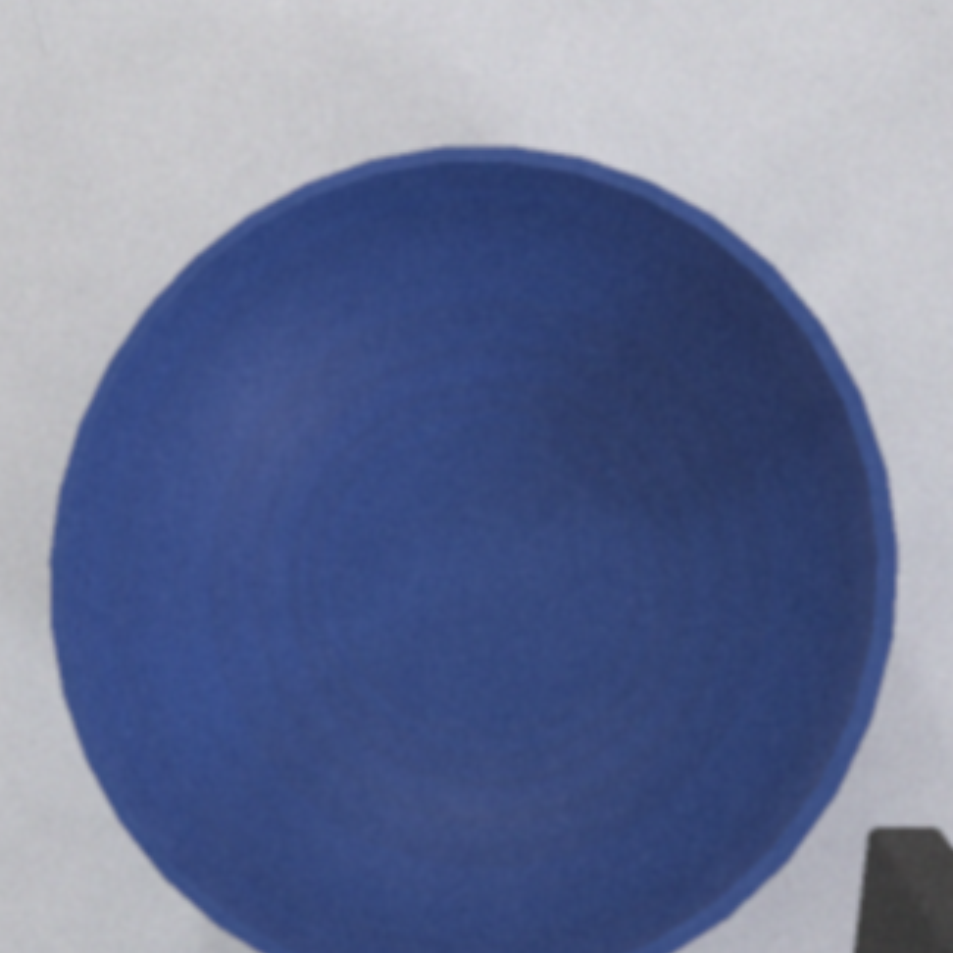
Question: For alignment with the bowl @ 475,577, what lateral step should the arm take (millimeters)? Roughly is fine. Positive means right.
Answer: 14

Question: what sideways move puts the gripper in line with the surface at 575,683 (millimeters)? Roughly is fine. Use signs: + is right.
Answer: 33

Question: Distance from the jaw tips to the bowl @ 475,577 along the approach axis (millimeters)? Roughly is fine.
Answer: 145

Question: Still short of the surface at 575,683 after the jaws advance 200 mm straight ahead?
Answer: no

